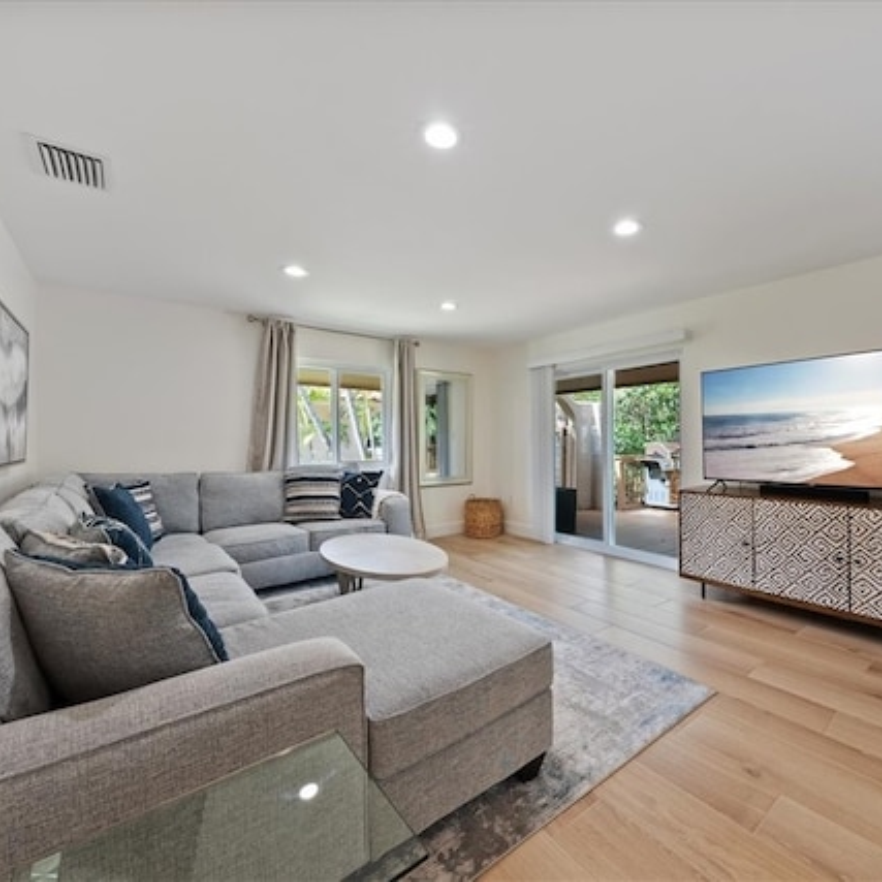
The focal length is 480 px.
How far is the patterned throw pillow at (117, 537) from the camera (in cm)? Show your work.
Opposite edges: (77, 520), (154, 562)
Actual span ~ 28.8 cm
Span in pixels = sqrt((154 - 77)**2 + (562 - 520)**2) = 88 px
Depth = focal length * actual span / span in pixels = 480 * 28.8 / 88 = 157.1 cm
